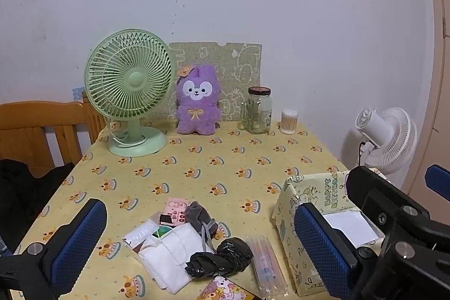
Input: For the green desk fan, the stationary target, which direction must the purple plush bunny be moved horizontally in the image?
Options: right | left
Output: left
Input: i need to know: does the green desk fan go farther from the camera or closer to the camera when it's moved to the wooden headboard at pixel [27, 129]?
Options: farther | closer
Output: farther
Input: For a robot that picked up the wooden headboard at pixel [27, 129], which way would it carry it to reach the green desk fan, left or right in the frame?
Options: right | left
Output: right
Input: width of the purple plush bunny more than 70 millimetres?
Options: Yes | No
Output: Yes
